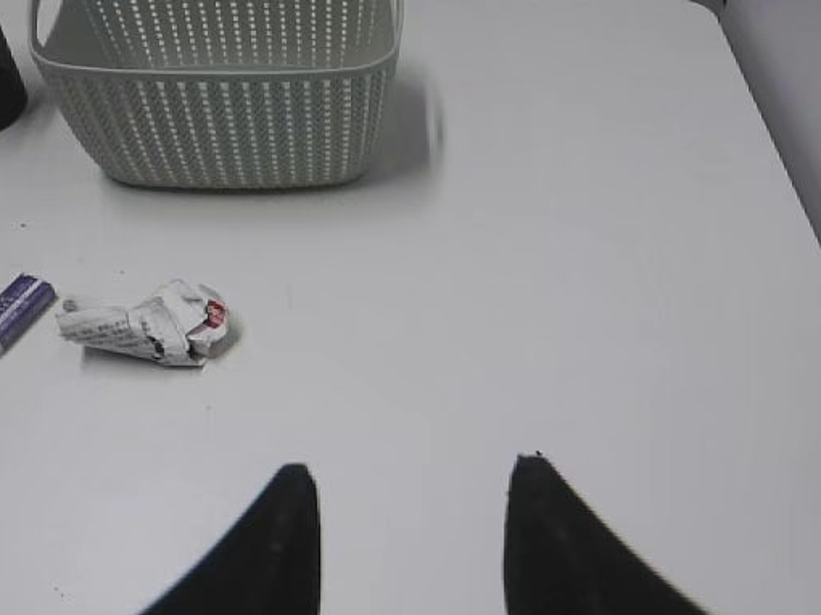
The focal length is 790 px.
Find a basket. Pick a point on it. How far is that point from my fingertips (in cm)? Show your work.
Where the fingertips would meet: pixel (416, 522), depth ~ 12.1 cm
Basket: pixel (181, 92), depth ~ 42.9 cm
Ahead = object depth - fingertip depth = 42.9 - 12.1 = 30.8 cm
Right of the fingertips ~ -13.0 cm
Down from the fingertips ~ -16.8 cm
Distance = sqrt(ahead**2 + right**2 + down**2) = sqrt(30.8**2 + (-13.0)**2 + (-16.8)**2) = 37.4 cm
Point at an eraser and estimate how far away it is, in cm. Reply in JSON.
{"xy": [29, 297], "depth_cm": 42.7}
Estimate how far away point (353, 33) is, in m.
0.56
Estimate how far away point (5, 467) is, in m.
0.38
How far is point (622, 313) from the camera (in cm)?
45.3
